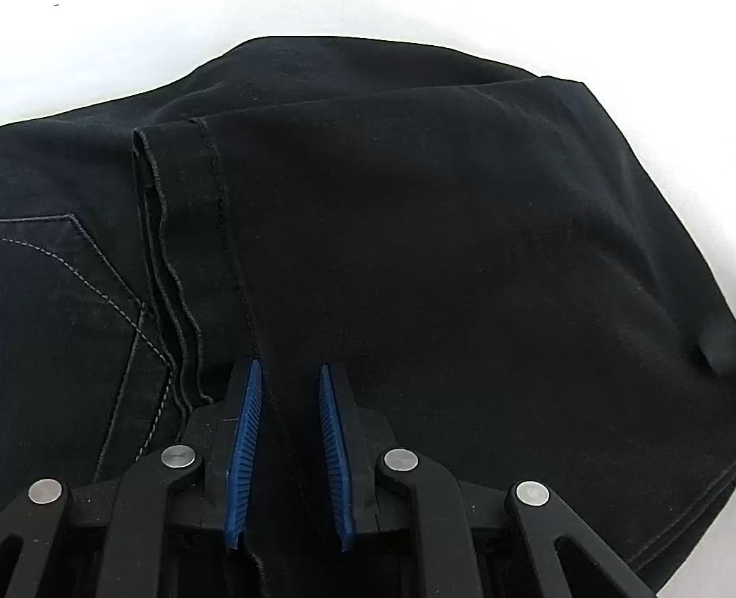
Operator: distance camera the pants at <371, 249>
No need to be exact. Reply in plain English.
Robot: Depth: 15 cm.
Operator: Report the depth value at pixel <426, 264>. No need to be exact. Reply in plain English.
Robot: 15 cm.
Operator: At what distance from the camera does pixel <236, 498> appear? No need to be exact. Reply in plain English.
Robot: It's about 7 cm away.
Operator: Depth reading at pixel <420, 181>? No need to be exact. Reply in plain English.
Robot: Roughly 16 cm.
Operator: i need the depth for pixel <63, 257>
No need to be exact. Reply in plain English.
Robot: 13 cm from the camera.
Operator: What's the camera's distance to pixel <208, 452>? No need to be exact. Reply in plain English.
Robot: The camera is 8 cm from pixel <208, 452>.
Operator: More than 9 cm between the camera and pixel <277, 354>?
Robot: Yes.
